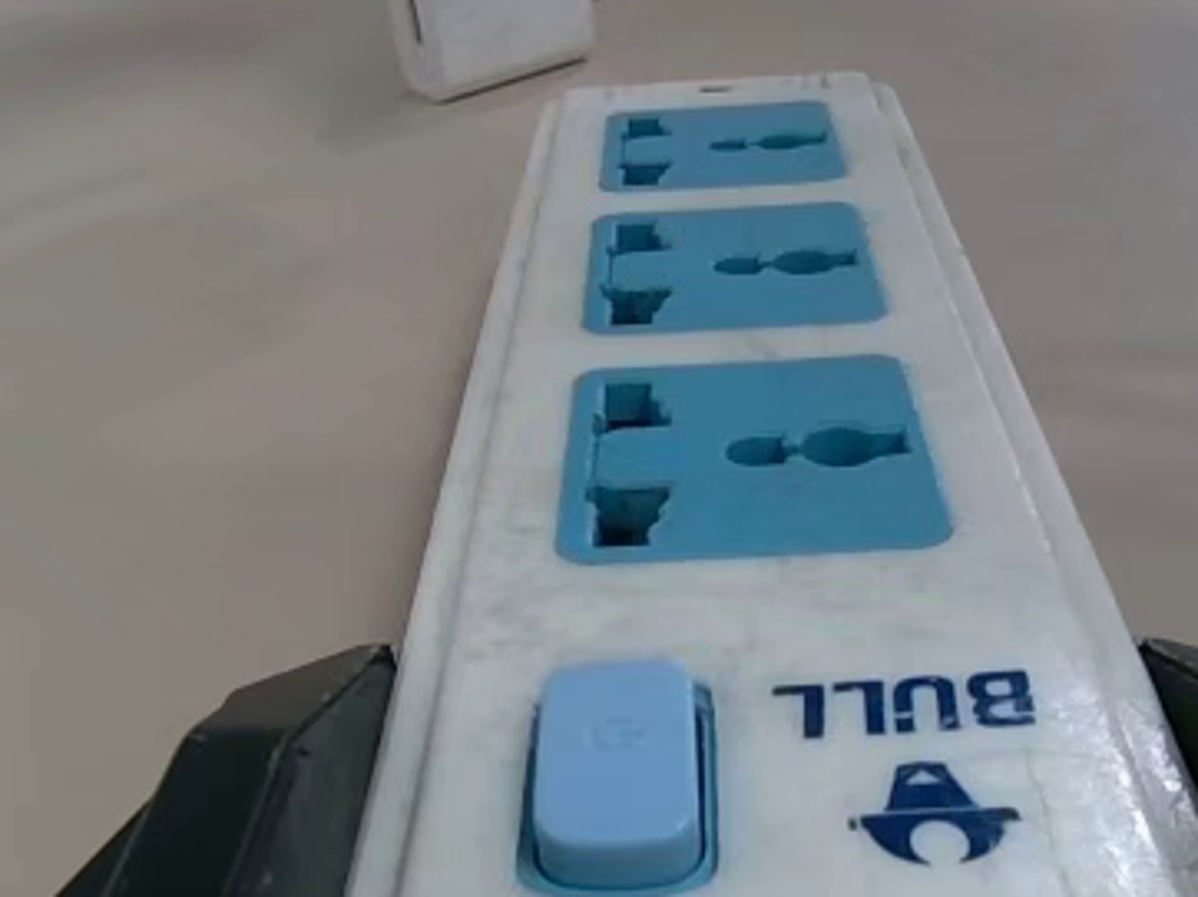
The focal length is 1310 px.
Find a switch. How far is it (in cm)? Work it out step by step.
Location: (620, 726)
Opposite edges: (534, 777), (703, 777)
Size in the image = 703 − 534 = 169 px
Physical size ≈ 1.1 cm
Distance = focal length × physical size / size in the image = 1310 × 1.1 / 169 = 8.5 cm
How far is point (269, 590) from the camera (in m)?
0.15
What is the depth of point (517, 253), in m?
0.17
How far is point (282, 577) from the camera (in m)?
0.16
